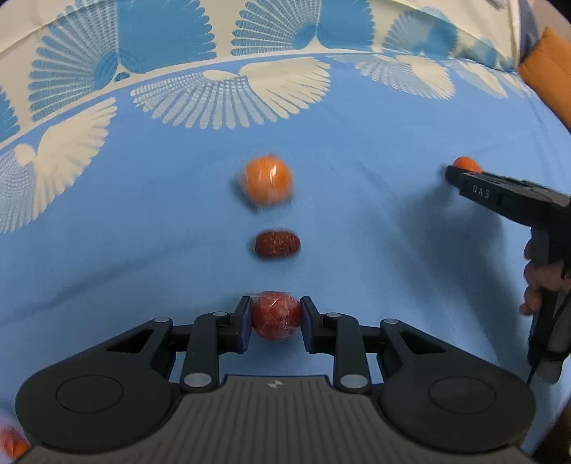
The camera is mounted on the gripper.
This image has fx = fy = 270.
1. How far off is the blue patterned cloth at column 143, row 214 from whoever took this picture? In millimetres, please.
205 mm
2. How much is the distance from the spot at column 186, row 210 to the spot at column 187, row 224? In millimetres, please.
14 mm
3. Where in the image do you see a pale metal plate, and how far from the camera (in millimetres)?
pale metal plate not visible
